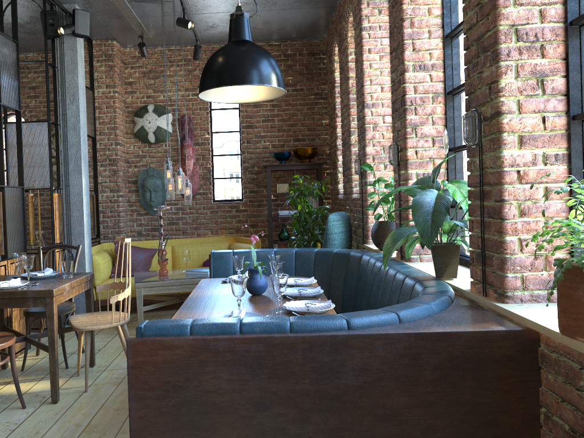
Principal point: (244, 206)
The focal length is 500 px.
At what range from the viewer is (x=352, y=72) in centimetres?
499

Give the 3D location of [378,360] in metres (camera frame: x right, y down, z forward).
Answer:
(0.44, 0.51, 1.66)

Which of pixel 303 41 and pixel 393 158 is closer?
pixel 393 158

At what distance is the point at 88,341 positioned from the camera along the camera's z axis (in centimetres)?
336

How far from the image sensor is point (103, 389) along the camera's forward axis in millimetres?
3385

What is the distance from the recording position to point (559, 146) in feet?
6.05

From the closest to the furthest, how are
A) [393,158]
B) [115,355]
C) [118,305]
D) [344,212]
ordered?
[393,158] < [115,355] < [344,212] < [118,305]

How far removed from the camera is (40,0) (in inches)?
200

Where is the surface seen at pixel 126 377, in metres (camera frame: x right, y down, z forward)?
(-0.84, 1.23, 3.60)

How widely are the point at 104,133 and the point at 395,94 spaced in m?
4.14

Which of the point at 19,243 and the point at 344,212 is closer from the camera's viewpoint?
the point at 19,243

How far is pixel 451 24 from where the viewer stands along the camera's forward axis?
9.94 ft

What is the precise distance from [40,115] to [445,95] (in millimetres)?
5442

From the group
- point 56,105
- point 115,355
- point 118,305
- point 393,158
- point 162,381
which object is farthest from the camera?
point 118,305

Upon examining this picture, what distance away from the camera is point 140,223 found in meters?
6.71

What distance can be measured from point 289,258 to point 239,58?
1.85m

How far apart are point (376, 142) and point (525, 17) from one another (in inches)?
96.0

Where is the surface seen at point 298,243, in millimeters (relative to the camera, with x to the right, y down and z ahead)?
(576, 400, 5329)

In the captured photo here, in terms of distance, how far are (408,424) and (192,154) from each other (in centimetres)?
529

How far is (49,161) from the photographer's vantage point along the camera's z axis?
495 centimetres

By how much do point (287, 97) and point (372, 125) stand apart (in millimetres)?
2510

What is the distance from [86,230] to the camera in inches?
208

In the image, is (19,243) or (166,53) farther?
(166,53)
